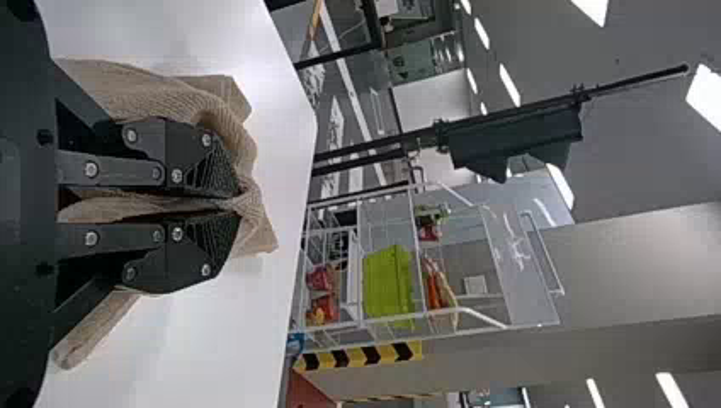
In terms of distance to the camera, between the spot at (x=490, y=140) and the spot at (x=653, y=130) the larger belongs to the spot at (x=653, y=130).
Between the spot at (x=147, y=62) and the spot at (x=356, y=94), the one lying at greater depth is the spot at (x=356, y=94).
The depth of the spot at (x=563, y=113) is 2.02 meters.
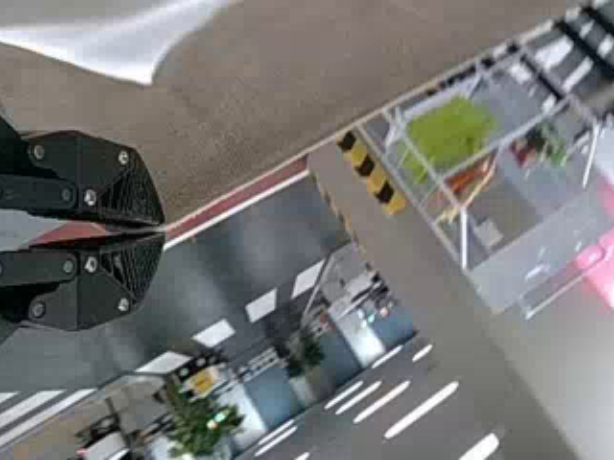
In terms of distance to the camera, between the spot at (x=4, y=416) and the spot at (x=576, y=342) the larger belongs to the spot at (x=4, y=416).
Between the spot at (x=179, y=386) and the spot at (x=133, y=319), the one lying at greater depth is the spot at (x=179, y=386).
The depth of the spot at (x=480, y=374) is 2.33 meters.
